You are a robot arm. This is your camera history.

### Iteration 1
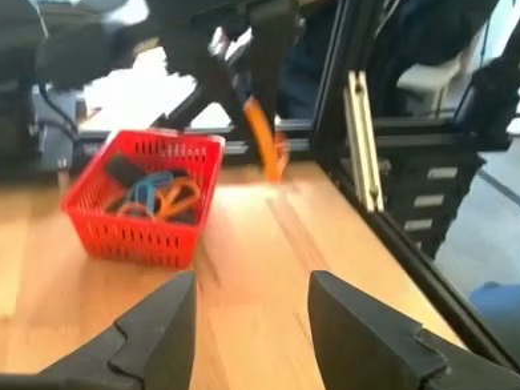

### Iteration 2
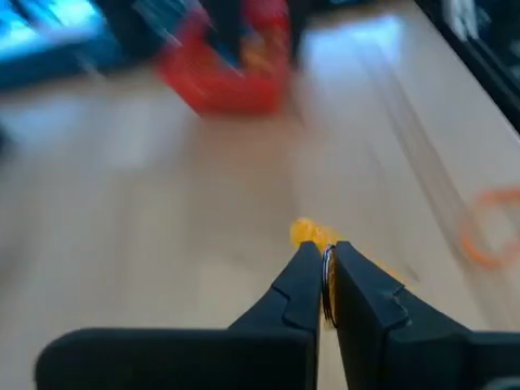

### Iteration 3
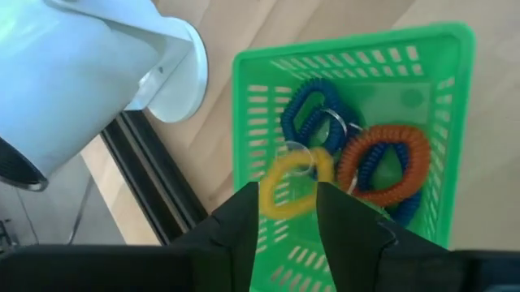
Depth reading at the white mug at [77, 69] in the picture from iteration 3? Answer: Depth: 0.159 m.
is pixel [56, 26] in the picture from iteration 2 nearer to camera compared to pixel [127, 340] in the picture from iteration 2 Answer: no
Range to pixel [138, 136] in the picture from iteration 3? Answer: Depth: 0.298 m.
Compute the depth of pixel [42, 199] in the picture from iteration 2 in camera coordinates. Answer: Roughly 0.353 m.
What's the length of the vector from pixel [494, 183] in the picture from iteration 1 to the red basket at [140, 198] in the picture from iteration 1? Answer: 2.397 m or so.
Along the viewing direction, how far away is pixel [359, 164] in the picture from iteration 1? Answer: Around 0.482 m.
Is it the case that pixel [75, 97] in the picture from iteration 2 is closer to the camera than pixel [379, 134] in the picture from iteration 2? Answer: no
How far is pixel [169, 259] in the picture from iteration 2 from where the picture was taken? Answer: 0.278 m, roughly.
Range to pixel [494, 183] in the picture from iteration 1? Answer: 2.385 m.
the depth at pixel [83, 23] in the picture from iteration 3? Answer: Roughly 0.163 m.
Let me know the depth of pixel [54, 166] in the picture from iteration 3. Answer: About 0.160 m.
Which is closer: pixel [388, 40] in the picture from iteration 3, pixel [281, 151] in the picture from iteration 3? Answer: Pixel [388, 40] in the picture from iteration 3, I think.
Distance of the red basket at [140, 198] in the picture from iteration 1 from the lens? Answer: Roughly 0.381 m.
